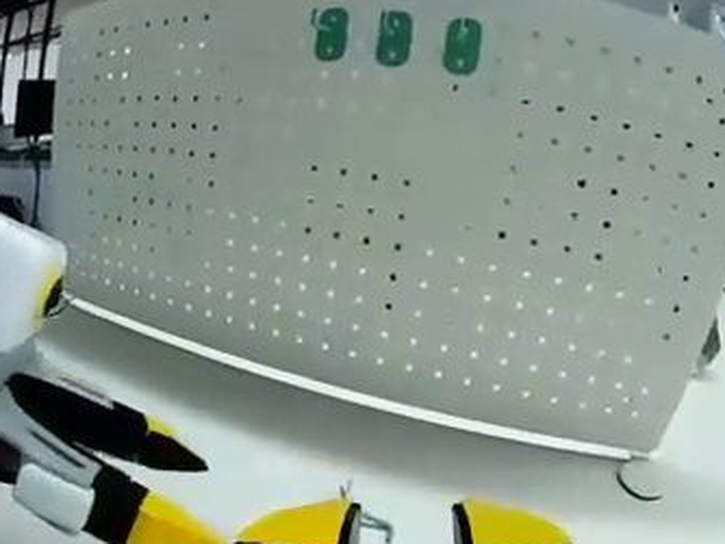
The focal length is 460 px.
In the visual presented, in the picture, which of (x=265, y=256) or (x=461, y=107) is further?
(x=265, y=256)

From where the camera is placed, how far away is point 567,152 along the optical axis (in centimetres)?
30.1

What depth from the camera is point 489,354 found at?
36.3cm

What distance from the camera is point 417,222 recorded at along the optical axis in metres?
0.351

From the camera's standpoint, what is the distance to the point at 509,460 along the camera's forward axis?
35.1cm

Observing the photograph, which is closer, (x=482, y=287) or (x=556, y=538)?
(x=556, y=538)

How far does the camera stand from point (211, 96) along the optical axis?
1.231 ft

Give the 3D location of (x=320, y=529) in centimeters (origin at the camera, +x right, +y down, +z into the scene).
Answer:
(-1.0, 5.3, 8.4)

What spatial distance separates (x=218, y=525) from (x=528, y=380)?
0.874 feet

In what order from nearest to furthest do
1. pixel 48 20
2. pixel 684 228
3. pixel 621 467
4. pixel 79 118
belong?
pixel 684 228 < pixel 621 467 < pixel 79 118 < pixel 48 20

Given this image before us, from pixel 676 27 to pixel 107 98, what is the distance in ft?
1.741

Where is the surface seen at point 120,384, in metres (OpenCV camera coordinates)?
(-0.232, 0.104, 0.385)

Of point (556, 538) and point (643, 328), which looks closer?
point (556, 538)

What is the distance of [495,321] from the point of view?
35.3 centimetres

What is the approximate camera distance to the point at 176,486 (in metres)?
0.284

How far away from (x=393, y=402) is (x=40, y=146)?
2899 millimetres

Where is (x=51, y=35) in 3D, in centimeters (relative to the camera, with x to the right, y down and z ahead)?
(-358.4, -268.9, 381.2)

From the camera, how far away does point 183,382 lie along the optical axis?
408mm

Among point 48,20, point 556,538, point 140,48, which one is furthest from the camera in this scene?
point 48,20

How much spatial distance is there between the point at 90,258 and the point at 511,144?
474 mm

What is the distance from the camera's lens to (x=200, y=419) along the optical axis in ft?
1.185

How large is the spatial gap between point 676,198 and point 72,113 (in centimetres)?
60.8

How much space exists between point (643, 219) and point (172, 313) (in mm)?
450
